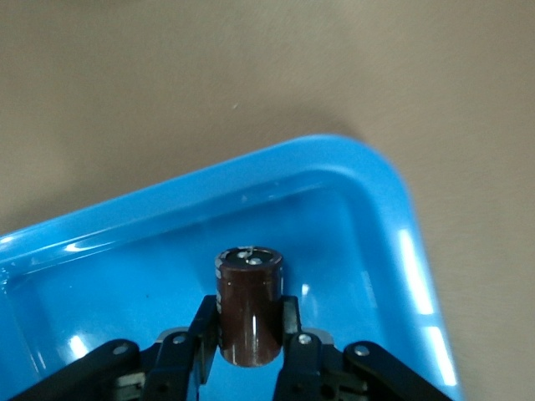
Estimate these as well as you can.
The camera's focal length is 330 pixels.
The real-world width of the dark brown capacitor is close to twenty-eight millimetres.
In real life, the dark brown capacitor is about fifty-two millimetres long.
